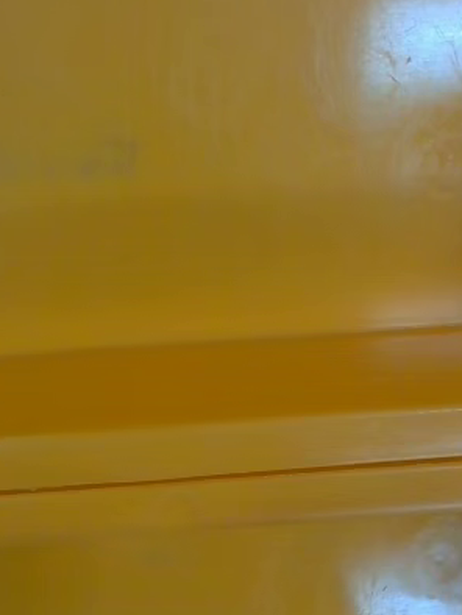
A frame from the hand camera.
Guess how far pixel (387, 341) is from the lens. Answer in meters. Digits only.
0.221
What is the depth value of pixel (222, 99) (meters)? Digits only.
0.205
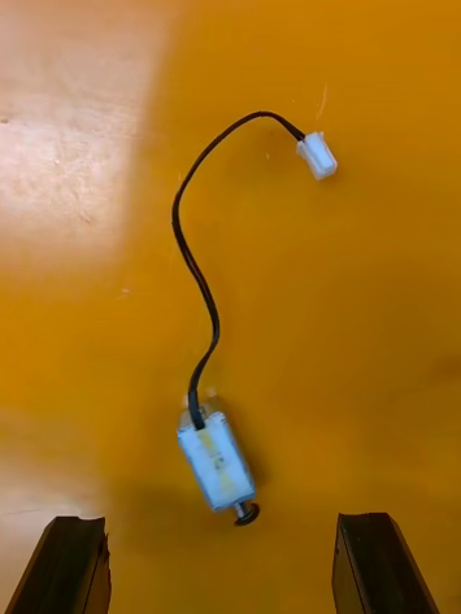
Guess how far pixel (283, 105) is from the lens. Answer in meters. Digits only.
0.105
What is the depth value of pixel (259, 12) (meters)? Digits only.
0.101
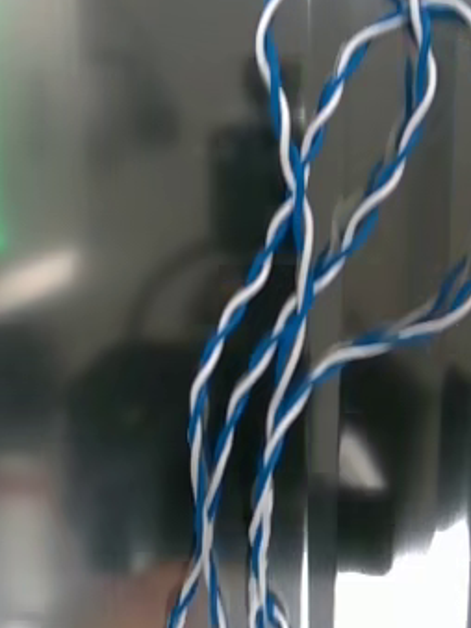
Guess how far pixel (106, 232) is from the lens. Answer in meters. Digits only.
0.114
What is the depth value of pixel (371, 212) (meters)? Digits only.
0.111
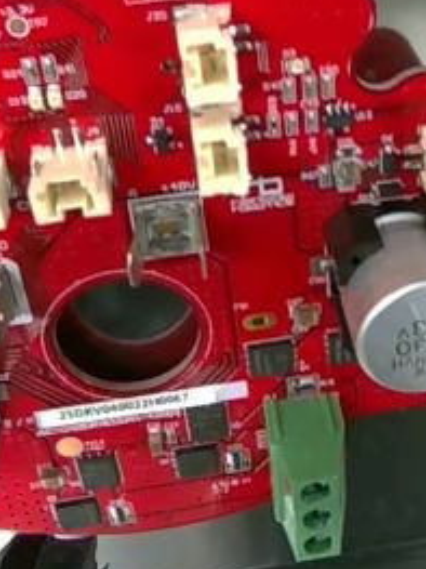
Guess how far pixel (407, 433) is from the lens. Answer in meters. Digits only.
0.132
What is the depth value of pixel (5, 68) (meters)? Digits only.
0.088
